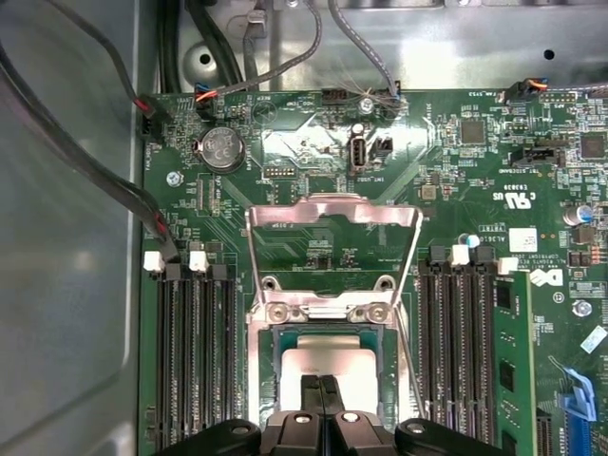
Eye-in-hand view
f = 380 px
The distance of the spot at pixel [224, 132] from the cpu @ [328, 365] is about 0.119 m.
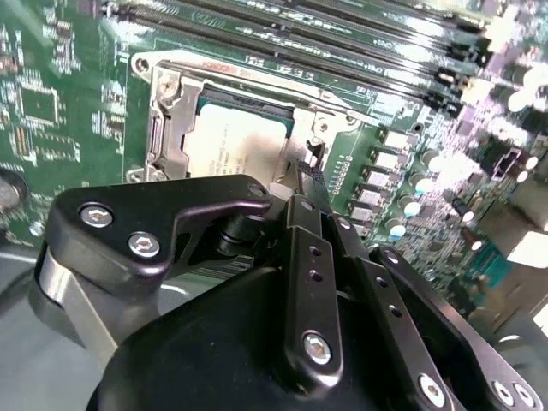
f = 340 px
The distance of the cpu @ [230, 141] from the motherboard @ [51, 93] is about 0.082 m.
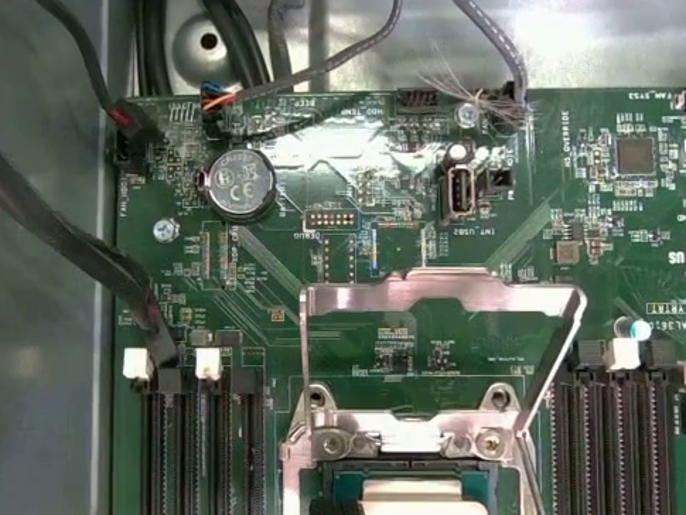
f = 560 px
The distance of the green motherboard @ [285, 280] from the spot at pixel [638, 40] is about 0.146 m.
